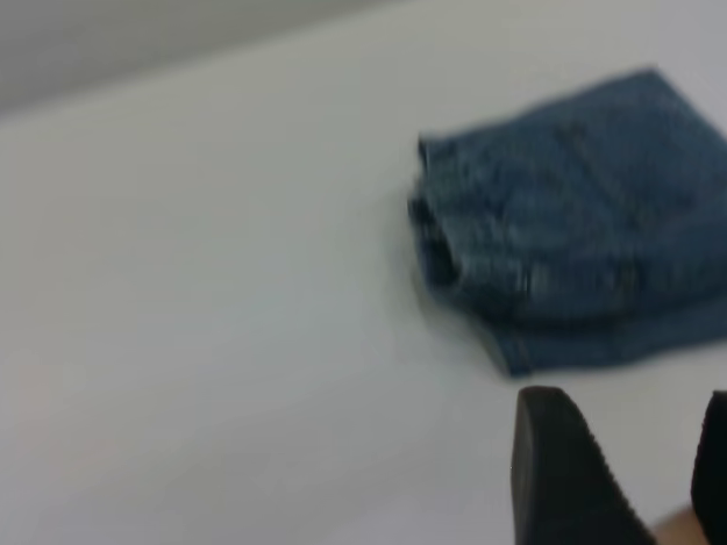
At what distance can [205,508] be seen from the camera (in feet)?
1.395

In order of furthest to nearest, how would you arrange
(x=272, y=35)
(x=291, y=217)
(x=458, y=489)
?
(x=272, y=35) → (x=291, y=217) → (x=458, y=489)

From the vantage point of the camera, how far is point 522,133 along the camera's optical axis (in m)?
0.576

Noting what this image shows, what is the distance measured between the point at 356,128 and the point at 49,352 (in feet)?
1.013

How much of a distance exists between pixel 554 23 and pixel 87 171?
0.465 metres

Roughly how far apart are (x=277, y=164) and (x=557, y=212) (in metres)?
0.235

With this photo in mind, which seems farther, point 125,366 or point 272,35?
point 272,35

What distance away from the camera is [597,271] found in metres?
0.474

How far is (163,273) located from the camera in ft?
1.751

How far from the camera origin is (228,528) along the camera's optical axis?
41.8 cm

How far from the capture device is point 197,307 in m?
0.515

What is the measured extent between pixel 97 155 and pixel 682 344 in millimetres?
485

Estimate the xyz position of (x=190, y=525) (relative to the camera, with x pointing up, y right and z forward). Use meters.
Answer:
(-0.149, -0.101, 0.419)

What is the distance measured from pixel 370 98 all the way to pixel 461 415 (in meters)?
0.324

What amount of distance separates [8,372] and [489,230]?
341 millimetres

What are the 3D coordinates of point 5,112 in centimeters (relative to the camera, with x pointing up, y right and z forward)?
(14.6, -32.5, 65.8)

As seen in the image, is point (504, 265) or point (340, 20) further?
point (340, 20)

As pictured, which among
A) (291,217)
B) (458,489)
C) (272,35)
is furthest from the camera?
(272,35)

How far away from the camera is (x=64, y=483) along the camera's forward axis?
43.6 cm

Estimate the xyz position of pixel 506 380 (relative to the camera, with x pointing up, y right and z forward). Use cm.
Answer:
(-7.2, 9.5, 47.3)

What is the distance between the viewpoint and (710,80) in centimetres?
65.9

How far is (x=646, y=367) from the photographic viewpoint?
0.479 meters

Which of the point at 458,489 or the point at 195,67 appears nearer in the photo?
the point at 458,489
